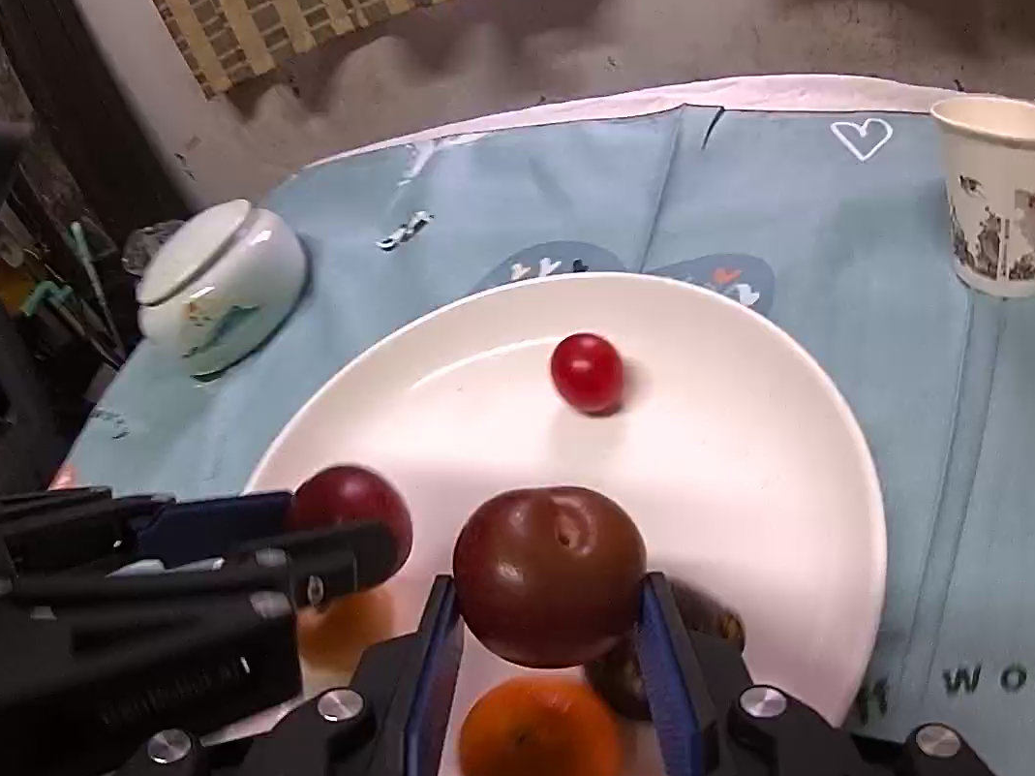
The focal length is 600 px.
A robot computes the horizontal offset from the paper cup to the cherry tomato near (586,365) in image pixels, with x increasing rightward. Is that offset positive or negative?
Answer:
Negative
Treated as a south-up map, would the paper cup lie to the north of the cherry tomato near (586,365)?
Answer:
No
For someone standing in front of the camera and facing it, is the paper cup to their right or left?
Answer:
Left
